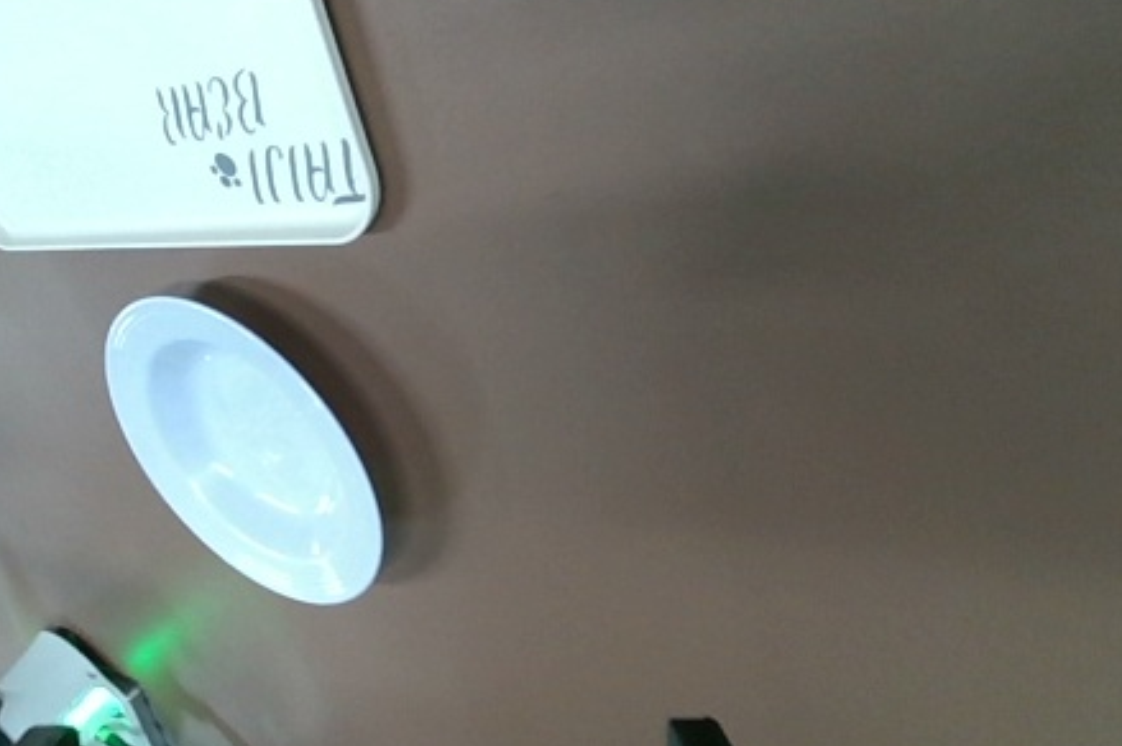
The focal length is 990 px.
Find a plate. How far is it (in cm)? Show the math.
Position in the image: (246, 453)
Opposite edges: (127, 310), (361, 591)
Apparent size = sqrt((361 - 127)^2 + (591 - 310)^2) = 366 px
Actual size ≈ 21.4 cm
Depth = focal length * actual size / apparent size = 990 * 21.4 / 366 = 57.9 cm
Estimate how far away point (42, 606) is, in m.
1.088
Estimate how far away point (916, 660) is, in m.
0.415
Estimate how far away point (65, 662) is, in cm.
105.2
